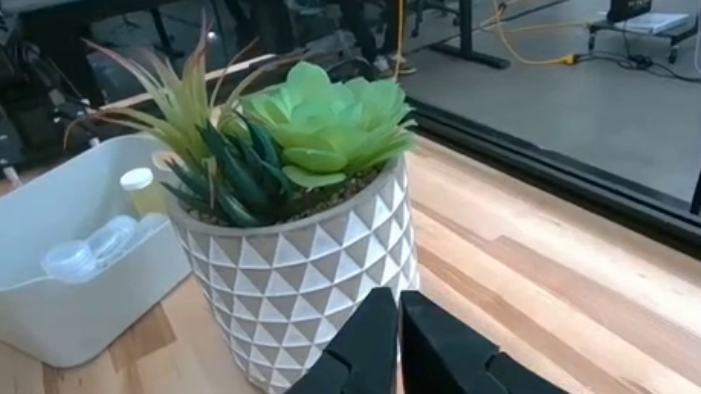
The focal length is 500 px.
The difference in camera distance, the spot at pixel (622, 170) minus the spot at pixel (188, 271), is 173 centimetres.
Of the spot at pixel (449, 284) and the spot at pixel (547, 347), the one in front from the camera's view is the spot at pixel (547, 347).
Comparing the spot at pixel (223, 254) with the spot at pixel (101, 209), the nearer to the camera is the spot at pixel (223, 254).
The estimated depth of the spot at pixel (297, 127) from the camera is 24 centimetres.
